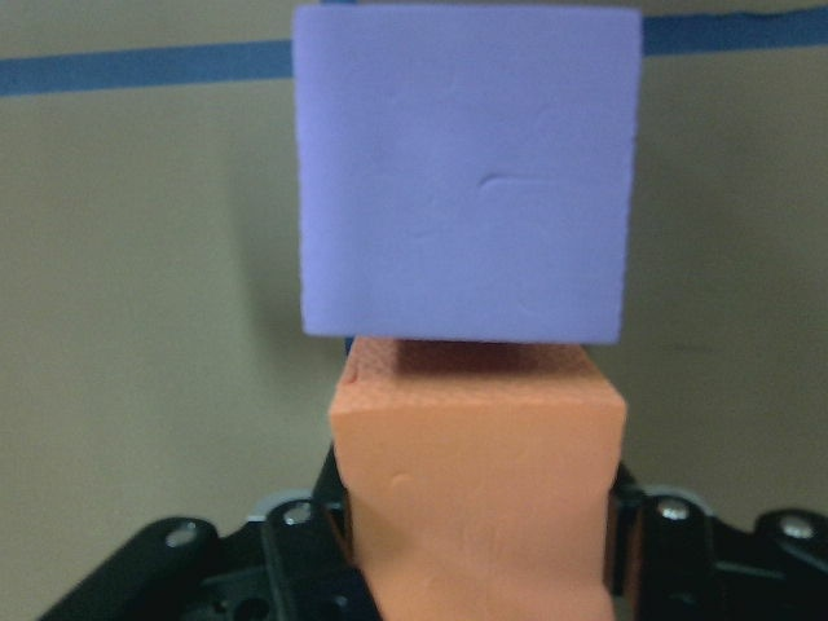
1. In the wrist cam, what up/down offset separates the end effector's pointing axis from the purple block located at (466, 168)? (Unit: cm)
Should be 7.3 centimeters up.
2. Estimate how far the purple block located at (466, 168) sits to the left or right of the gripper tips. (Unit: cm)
Probably 0.3 centimeters to the left.
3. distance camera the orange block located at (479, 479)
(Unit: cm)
Around 12.0 centimeters.
